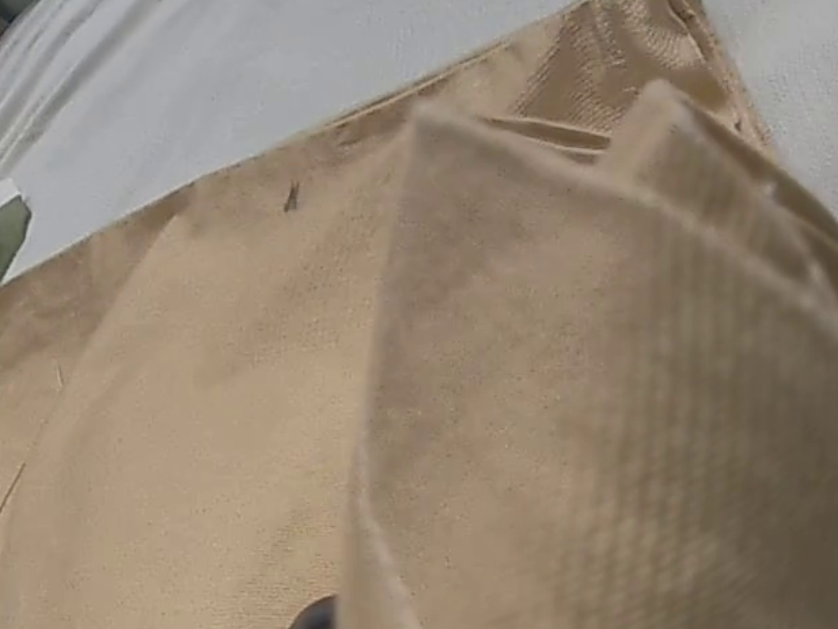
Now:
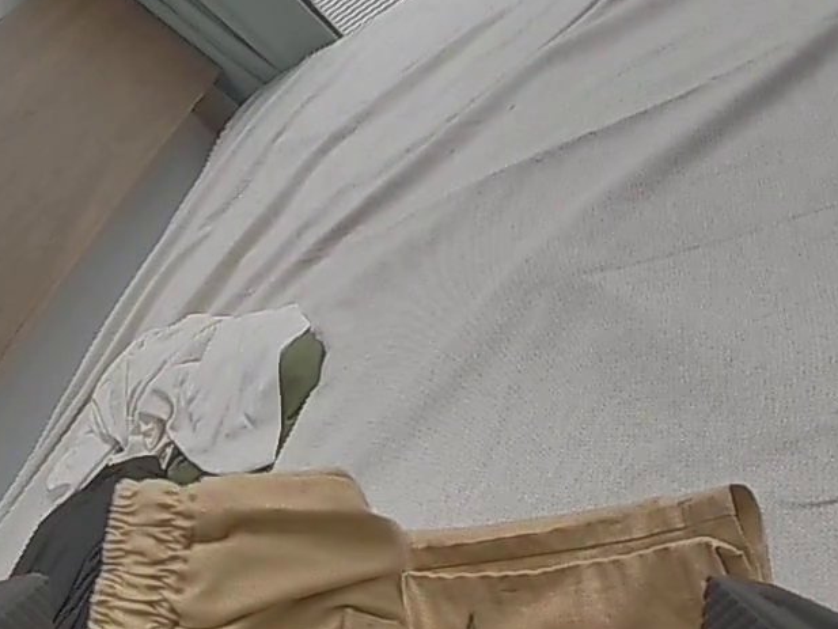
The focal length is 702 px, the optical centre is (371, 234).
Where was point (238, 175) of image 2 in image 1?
out of view
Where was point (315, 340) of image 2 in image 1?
[23, 206]
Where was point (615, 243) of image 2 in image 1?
[270, 29]
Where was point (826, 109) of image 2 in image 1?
out of view
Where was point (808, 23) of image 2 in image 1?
out of view
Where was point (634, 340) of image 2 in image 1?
[270, 111]
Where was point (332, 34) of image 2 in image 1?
out of view
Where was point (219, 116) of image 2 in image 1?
out of view
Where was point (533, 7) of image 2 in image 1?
out of view
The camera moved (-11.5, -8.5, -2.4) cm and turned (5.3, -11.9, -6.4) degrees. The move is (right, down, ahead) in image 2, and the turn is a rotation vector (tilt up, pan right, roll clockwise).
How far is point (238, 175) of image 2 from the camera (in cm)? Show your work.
Match in image 1: out of view, so can't triangulate
Estimated depth: about 108.9 cm
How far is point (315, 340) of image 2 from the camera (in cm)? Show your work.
Match in image 1: (23, 206)
Lens distortion: too large to triangulate
Estimated depth: about 58.9 cm
